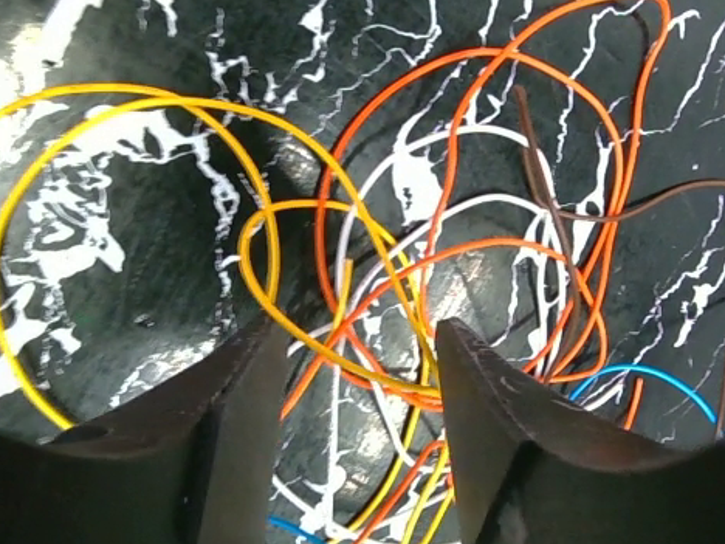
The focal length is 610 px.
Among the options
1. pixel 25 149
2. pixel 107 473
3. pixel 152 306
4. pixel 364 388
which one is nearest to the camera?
pixel 107 473

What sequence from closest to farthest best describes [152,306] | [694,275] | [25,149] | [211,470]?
1. [211,470]
2. [25,149]
3. [152,306]
4. [694,275]

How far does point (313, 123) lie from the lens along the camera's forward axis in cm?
16.3

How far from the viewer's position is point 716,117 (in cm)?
20.5

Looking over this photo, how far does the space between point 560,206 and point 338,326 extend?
8.3 centimetres

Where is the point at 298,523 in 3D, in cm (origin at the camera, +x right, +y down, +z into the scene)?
(-2.1, 8.2, 20.0)

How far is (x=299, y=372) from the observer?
184 mm

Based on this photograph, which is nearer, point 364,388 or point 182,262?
point 182,262

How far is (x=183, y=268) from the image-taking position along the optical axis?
16.4 centimetres

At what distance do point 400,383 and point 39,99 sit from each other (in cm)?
12.2

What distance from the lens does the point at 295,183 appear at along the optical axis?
167mm

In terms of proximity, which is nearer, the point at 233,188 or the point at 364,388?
the point at 233,188

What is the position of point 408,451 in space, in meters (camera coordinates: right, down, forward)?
(0.015, 0.061, 0.205)

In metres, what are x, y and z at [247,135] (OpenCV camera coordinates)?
(-0.030, -0.036, 0.159)

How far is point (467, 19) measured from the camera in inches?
6.59

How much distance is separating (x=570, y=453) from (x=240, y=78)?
0.125 m

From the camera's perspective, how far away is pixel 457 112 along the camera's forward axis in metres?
0.168

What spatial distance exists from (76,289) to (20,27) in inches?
2.52

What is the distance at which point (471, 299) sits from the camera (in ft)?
0.641

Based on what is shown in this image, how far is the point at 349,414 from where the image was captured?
0.194 meters

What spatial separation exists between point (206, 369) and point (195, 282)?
0.067 m

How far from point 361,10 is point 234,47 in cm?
3.5

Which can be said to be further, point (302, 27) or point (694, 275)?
point (694, 275)
